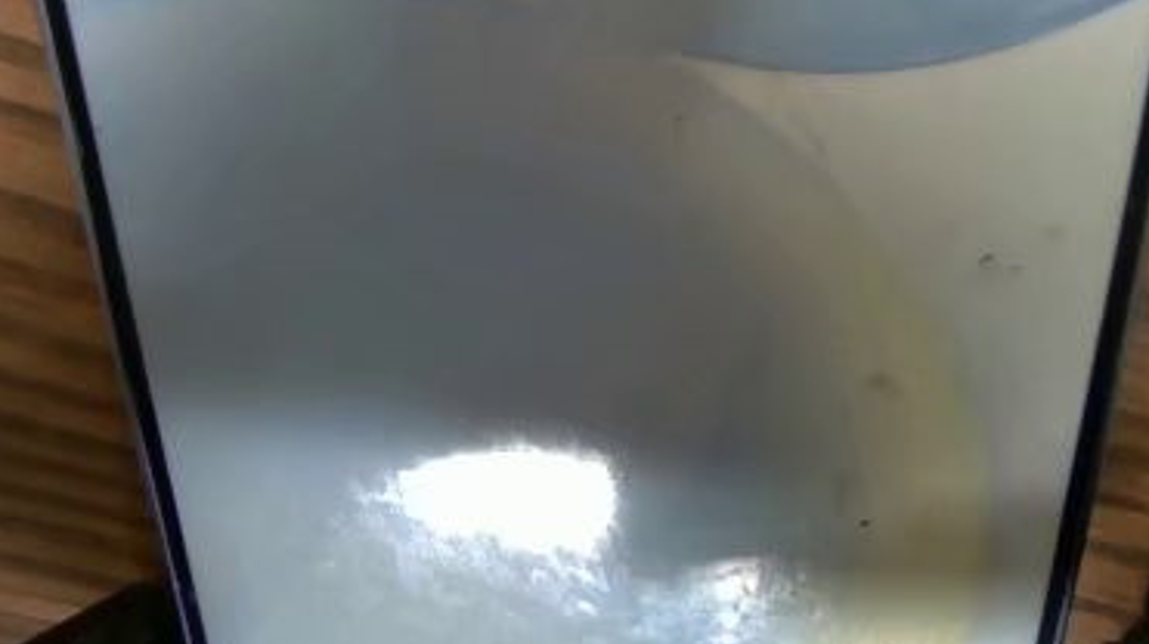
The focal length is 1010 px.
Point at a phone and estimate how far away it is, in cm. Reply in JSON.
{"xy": [620, 44], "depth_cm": 6.9}
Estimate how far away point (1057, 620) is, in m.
0.09
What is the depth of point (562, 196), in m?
0.07
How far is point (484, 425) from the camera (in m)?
0.08
